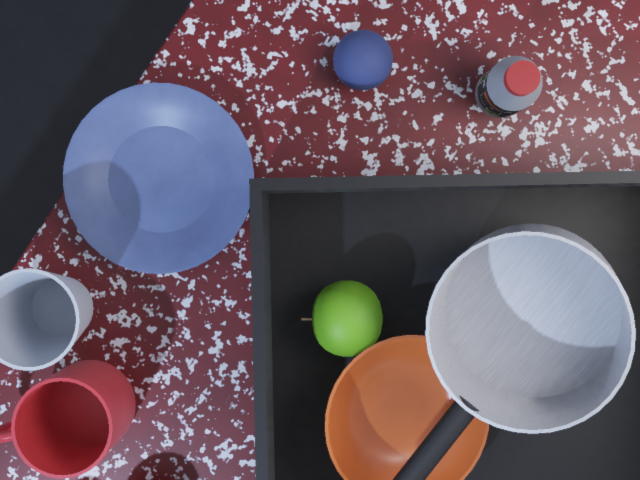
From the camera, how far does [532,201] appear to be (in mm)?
954

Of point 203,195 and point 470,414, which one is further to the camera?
point 203,195

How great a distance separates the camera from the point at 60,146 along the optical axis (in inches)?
70.78

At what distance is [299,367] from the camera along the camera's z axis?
95.9cm

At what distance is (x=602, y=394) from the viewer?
2.661ft

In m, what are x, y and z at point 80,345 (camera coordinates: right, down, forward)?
(-0.238, 0.105, 0.961)

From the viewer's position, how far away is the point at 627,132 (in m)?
0.956

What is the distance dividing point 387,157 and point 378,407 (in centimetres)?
24.5

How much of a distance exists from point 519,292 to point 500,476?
20.0 cm

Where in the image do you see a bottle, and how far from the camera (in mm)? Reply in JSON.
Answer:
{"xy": [509, 87], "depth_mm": 844}

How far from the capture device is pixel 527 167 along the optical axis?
957 mm

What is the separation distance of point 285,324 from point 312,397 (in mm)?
77

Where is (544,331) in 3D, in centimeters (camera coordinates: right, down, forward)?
(20.6, 8.4, 88.8)

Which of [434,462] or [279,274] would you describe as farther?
[279,274]

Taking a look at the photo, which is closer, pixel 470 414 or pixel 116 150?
pixel 470 414

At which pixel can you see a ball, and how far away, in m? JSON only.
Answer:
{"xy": [362, 60], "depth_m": 0.898}

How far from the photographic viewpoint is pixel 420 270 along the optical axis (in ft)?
3.137

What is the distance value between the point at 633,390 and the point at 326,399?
0.304m

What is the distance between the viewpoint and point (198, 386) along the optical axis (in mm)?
962
